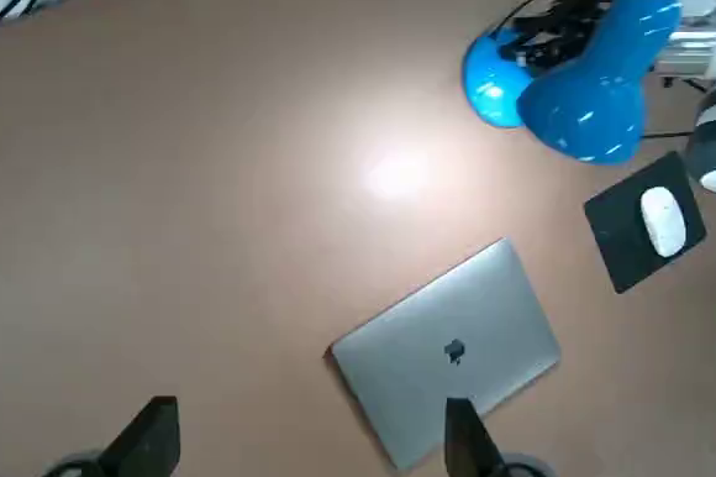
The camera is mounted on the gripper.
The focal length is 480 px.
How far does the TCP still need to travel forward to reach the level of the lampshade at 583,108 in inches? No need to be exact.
10 inches or so.

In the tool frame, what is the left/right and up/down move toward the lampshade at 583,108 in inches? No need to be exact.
Just 8 inches to the right and 5 inches up.

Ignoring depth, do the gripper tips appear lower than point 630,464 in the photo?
No.

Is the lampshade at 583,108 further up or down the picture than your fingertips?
In the picture, the lampshade at 583,108 appears further up.

